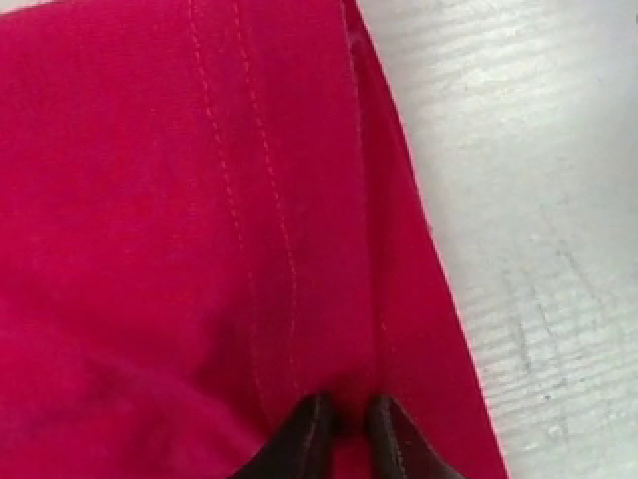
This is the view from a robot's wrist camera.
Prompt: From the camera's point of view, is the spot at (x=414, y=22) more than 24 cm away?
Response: nope

